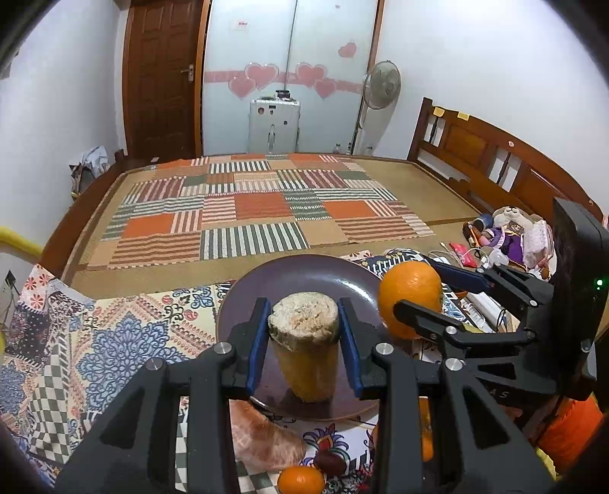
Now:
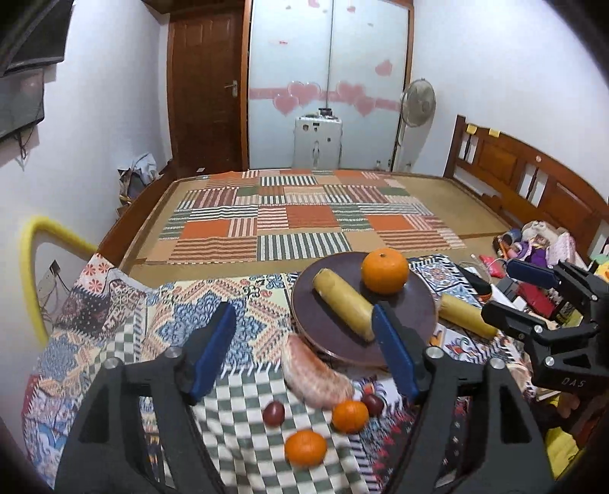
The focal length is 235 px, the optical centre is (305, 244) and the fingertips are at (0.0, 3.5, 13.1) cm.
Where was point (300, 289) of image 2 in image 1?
[230, 307]
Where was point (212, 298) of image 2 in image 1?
[131, 323]
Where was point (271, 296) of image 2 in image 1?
[197, 318]
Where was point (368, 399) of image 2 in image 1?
[324, 458]
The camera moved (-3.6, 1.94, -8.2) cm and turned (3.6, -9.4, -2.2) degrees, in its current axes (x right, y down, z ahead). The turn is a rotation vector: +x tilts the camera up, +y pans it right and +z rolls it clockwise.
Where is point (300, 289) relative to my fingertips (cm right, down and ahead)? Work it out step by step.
Same point in image 1: (230, 307)
Lens distortion: too large to triangulate
Depth by eye ≈ 30.3 cm
Right of the camera = (x − centre x) × depth ÷ focal length = (300 − 305) × 30.3 ÷ 235 = -0.6 cm
Down from the camera = (y − centre y) × depth ÷ focal length = (289 − 244) × 30.3 ÷ 235 = 5.8 cm
Offset = (right, down, depth) − fingertips = (-0.6, 5.8, 30.3) − (0.0, 3.5, 13.1) = (-0.6, 2.3, 17.2) cm
Is that point where the fingertips would close? no
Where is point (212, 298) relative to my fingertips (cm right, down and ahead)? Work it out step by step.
Same point in image 1: (131, 323)
Lens distortion: too large to triangulate
Depth by eye ≈ 31.1 cm
Right of the camera ≈ -13.2 cm
Down from the camera ≈ 7.8 cm
Offset = (right, down, depth) − fingertips = (-13.2, 7.8, 31.1) − (0.0, 3.5, 13.1) = (-13.2, 4.3, 18.0) cm
Is that point where the fingertips would close? no
